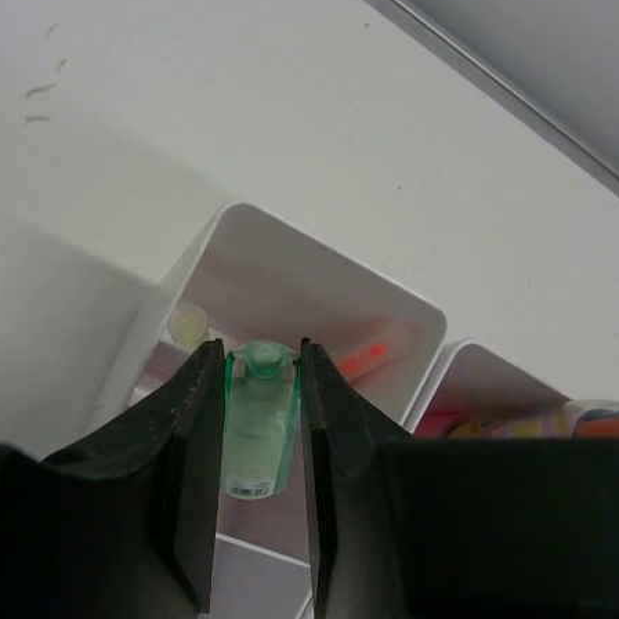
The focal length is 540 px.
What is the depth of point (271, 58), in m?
0.36
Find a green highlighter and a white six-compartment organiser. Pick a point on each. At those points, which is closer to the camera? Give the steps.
Green highlighter: at (261, 368), depth ≈ 14.5 cm
White six-compartment organiser: at (264, 281), depth ≈ 21.5 cm
Comparison: 14.5 < 21.5
Answer: green highlighter
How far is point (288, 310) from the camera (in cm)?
23.2
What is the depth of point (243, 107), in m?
0.34
